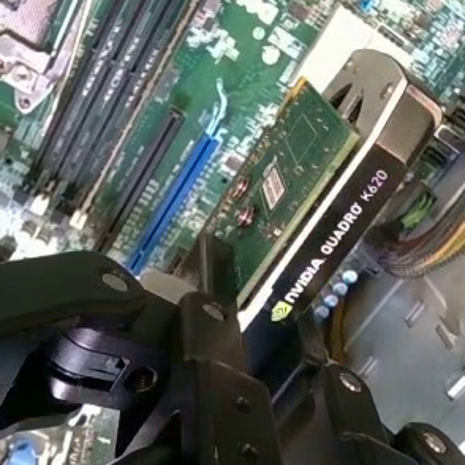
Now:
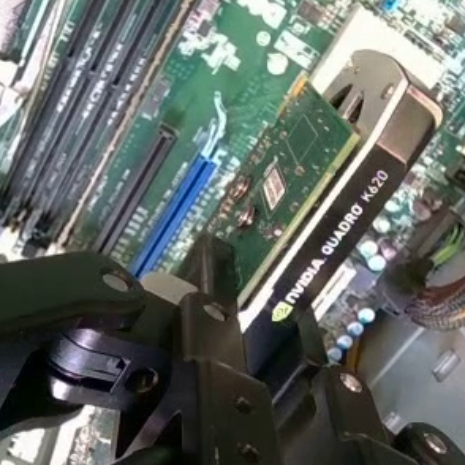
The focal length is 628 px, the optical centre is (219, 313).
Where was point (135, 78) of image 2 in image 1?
[149, 67]
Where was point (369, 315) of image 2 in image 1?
[352, 276]
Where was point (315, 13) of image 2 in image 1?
[302, 11]
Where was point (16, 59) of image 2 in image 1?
[49, 50]
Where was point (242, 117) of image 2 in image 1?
[241, 101]
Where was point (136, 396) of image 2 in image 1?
on the gripper
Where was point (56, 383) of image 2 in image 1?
on the gripper
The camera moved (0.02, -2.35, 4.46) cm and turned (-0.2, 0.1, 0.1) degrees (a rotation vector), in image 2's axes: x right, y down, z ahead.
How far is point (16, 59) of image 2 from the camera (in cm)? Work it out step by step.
Match in image 1: (49, 50)
Lens distortion: small
Corrected for the turn = (49, 50) rotated by (0.2, -0.1, -0.1) degrees = (47, 48)
Disparity in x = 47 - 16 = 31 px
Pixels from centre = 47 - 219 = -172 px
Depth = (focal length · move right - pixels from centre · move ahead) / disparity = (628 · 0.02 - (-172) · 4.46) / 31 = (12.56 - (-767.12)) / 31 = 779.68 / 31 = 25.2 cm
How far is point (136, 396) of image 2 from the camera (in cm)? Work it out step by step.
Match in image 1: it moves with the camera, so can't triangulate
Depth ≈ 11.2 cm
